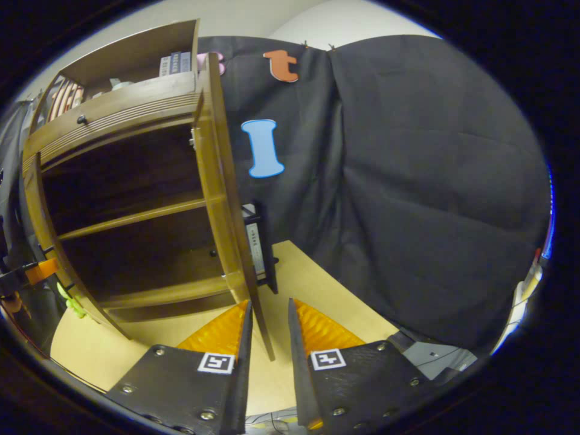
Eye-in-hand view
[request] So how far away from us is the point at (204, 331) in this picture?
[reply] The camera is 8.6 centimetres from the point at (204, 331).
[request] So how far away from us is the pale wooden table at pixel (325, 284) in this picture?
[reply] The camera is 67.4 centimetres from the pale wooden table at pixel (325, 284).
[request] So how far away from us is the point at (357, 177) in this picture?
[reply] The camera is 102.9 centimetres from the point at (357, 177).
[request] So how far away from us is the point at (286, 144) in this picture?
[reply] The camera is 95.0 centimetres from the point at (286, 144).
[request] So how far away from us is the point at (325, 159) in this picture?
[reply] The camera is 107.8 centimetres from the point at (325, 159).
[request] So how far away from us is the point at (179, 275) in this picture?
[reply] The camera is 54.8 centimetres from the point at (179, 275).
